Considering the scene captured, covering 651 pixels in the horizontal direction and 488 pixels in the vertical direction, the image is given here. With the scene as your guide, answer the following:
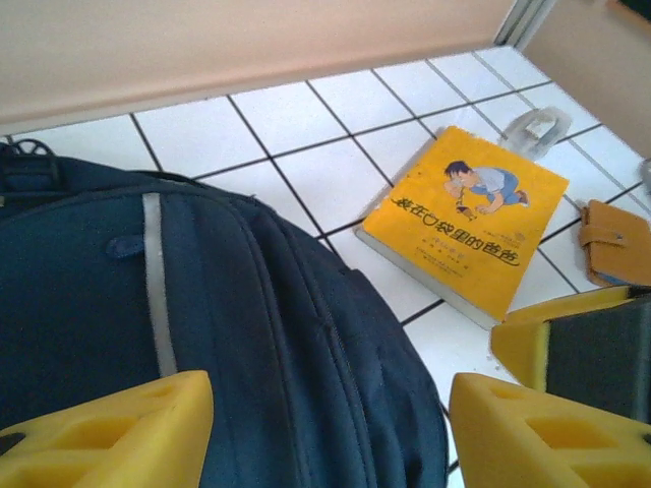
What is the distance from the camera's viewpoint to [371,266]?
35.0 cm

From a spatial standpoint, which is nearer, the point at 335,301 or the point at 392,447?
the point at 392,447

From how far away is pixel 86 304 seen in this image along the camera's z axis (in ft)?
0.71

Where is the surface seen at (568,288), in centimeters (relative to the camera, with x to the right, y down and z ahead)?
(23.8, 4.1, 38.9)

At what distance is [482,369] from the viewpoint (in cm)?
31.9

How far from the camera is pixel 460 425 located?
8.8 centimetres

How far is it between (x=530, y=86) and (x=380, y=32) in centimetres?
24.7

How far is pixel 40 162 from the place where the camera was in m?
0.26

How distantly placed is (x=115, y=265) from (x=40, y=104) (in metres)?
0.24

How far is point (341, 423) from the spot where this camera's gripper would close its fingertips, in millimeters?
102

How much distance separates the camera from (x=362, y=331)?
22.6cm

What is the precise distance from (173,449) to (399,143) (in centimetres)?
42.3

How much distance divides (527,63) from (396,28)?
247 mm

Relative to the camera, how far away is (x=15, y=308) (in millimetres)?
206

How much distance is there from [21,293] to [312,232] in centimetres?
21.2

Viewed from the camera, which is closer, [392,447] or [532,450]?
[532,450]

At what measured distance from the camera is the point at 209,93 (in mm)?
425

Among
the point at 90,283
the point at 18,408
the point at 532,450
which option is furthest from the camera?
the point at 90,283

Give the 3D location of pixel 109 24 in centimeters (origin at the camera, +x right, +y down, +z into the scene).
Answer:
(-18.7, -19.4, 34.8)

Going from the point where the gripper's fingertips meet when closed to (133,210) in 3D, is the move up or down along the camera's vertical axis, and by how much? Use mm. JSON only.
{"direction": "up", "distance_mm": 56}

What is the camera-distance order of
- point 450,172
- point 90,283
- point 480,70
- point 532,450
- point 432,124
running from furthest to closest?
point 480,70 → point 432,124 → point 450,172 → point 90,283 → point 532,450

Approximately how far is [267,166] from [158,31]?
16.1 cm

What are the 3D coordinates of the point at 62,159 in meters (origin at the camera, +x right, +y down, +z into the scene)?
(-0.171, -0.057, 0.261)

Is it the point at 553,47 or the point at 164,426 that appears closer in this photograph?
the point at 164,426

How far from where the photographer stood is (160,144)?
37.0 cm

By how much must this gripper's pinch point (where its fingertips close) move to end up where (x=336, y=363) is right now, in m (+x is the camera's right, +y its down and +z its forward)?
(0.005, 0.023, 0.103)

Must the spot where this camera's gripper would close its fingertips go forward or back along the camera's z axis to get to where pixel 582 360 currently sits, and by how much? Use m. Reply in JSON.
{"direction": "forward", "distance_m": 0.065}
